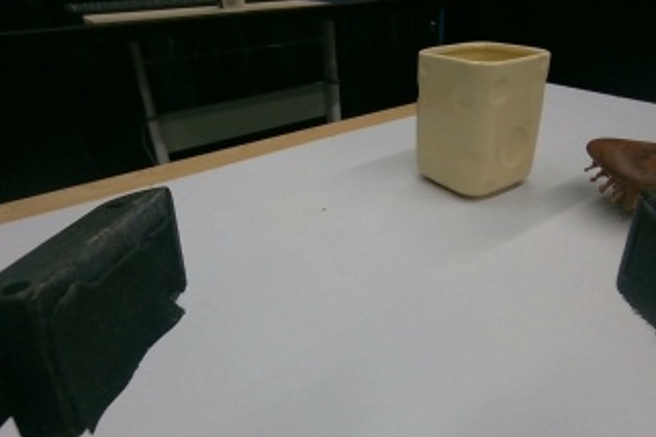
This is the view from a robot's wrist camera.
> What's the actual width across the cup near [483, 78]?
The cup near [483, 78] measures 10 centimeters across.
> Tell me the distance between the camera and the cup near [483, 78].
From the lens, the cup near [483, 78] is about 31 centimeters away.
